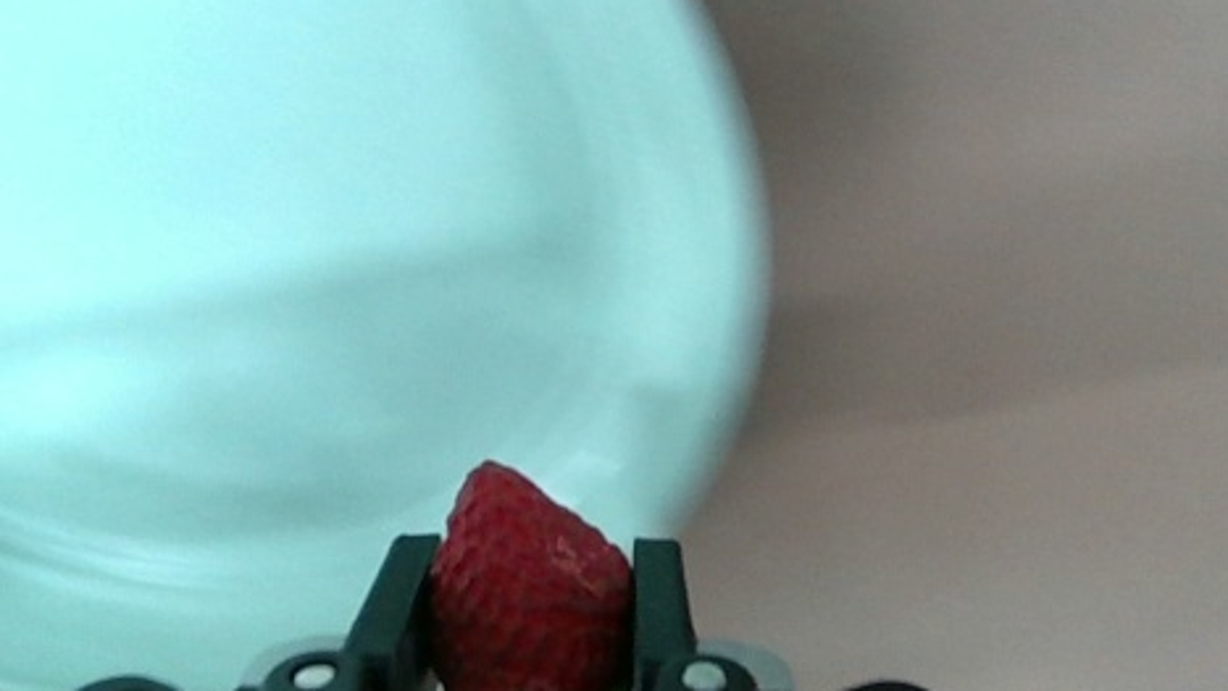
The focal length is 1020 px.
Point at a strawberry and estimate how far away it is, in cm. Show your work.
Position in the image: (527, 581)
Endpoints: (432, 612), (629, 612)
Size in the image = 629 - 432 = 197 px
Real size ≈ 2.7 cm
Distance from the camera = focal length · real size / size in the image = 1020 · 2.7 / 197 = 14.0 cm
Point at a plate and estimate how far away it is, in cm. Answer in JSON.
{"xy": [253, 153], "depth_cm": 16.8}
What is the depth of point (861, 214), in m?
0.18
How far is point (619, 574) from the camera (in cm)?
14.2
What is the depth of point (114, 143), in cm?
16.7
